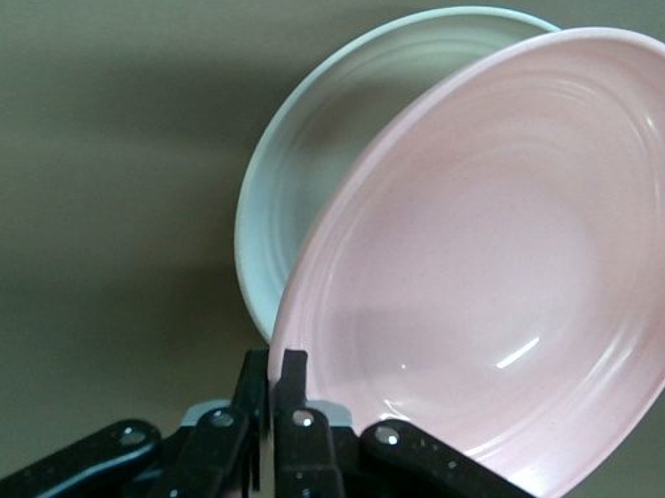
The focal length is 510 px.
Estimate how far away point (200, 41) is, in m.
0.210
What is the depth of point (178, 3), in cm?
20.4
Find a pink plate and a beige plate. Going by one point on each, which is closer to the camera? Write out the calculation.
Pink plate: pixel (519, 262), depth ≈ 17.7 cm
Beige plate: pixel (329, 150), depth ≈ 22.3 cm
Depths: 17.7 < 22.3
Closer: pink plate
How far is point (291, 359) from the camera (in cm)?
15.0
